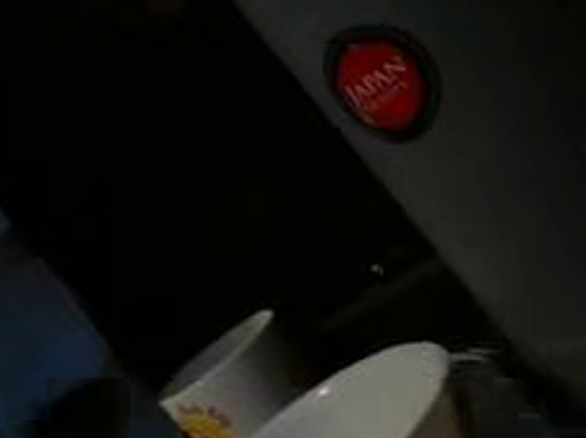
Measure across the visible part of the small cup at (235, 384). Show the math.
True size ≈ 8.1 cm
Opposite edges: (181, 431), (286, 342)
Size in pixels = √((286 − 181)² + (431 − 342)²) = 138 px
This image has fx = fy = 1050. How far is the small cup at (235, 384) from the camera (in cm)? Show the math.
Depth = focal length × true size ÷ size in pixels = 1050 × 8.1 ÷ 138 = 61.6 cm
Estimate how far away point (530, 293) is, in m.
0.42
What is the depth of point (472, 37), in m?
0.38
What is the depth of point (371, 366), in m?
0.51
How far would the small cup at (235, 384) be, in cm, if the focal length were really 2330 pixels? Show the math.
Depth = focal length × true size ÷ size in pixels = 2330 × 8.1 ÷ 138 = 136.8 cm
